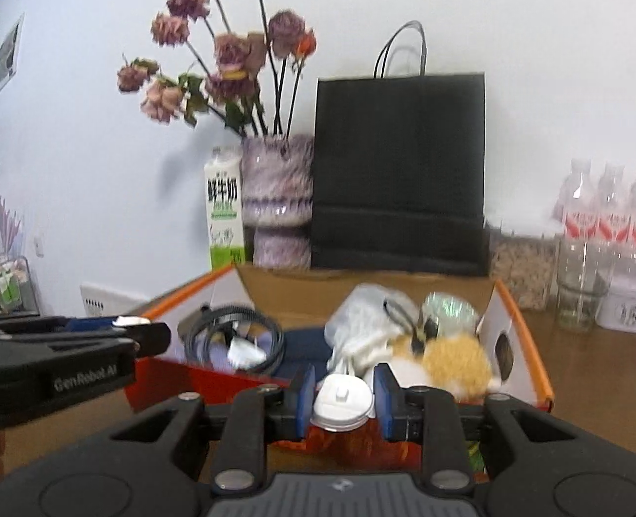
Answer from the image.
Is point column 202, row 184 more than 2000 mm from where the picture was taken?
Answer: No
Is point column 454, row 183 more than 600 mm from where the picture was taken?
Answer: No
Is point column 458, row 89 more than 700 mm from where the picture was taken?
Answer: No
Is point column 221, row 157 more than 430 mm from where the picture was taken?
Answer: Yes
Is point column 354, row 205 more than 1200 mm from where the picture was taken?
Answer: No
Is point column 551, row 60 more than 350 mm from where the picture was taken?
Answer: Yes
